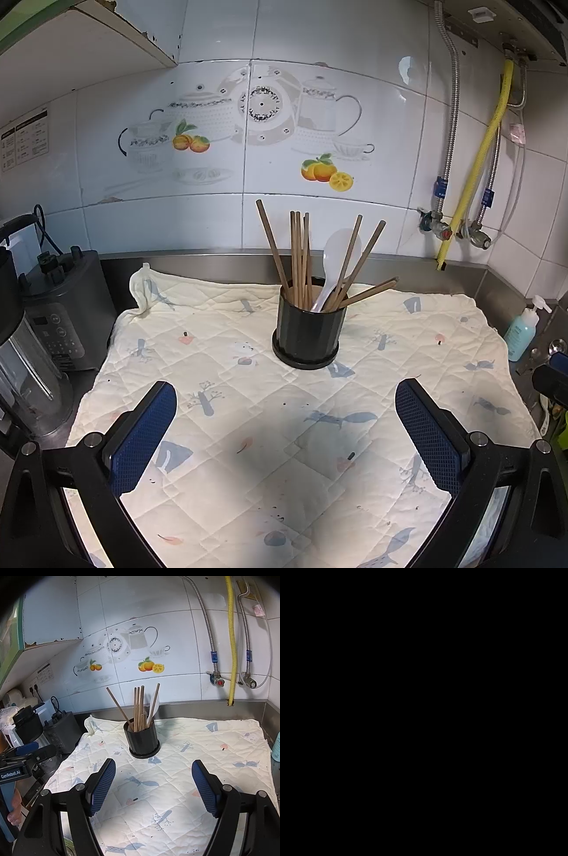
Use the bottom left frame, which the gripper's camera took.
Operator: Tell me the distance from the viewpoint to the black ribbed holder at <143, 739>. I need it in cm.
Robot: Approximately 40.5 centimetres.
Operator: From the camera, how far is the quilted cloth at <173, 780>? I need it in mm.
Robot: Approximately 328 millimetres.
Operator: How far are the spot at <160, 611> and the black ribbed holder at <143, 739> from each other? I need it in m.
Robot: Approximately 0.460 metres.
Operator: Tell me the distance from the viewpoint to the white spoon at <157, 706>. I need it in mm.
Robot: Approximately 425 millimetres.
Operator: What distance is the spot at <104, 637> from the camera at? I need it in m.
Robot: Approximately 0.465 metres.
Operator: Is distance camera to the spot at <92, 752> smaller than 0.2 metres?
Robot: No.
